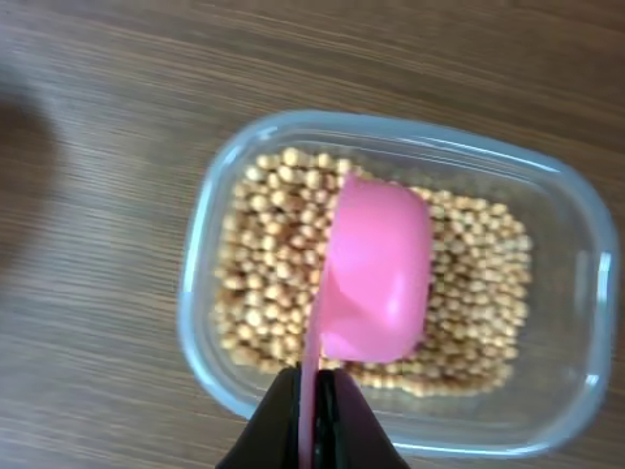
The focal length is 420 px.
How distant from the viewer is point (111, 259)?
0.716ft

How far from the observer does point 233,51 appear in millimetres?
233

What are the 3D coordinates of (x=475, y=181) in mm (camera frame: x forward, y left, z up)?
(178, -69, 22)

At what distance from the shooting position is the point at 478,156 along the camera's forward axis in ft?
0.536

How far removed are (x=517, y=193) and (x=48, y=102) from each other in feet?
0.779

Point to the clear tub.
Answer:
(591, 300)

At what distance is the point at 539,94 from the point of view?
0.242 metres

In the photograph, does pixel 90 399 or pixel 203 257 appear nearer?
pixel 203 257

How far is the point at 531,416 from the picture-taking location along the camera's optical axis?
16.1 cm

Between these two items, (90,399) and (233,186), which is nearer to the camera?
(233,186)

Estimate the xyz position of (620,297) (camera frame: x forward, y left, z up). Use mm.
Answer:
(234, -173, -36)

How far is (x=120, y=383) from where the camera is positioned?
21.3 cm

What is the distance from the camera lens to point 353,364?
0.600 ft

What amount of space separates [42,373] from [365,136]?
19.6cm

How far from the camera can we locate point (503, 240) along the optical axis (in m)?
0.196

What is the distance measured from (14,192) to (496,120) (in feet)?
0.866

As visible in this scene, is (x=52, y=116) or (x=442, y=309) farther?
(x=52, y=116)

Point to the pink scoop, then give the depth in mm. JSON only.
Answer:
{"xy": [374, 279], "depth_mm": 147}

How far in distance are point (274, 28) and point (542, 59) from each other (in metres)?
0.157
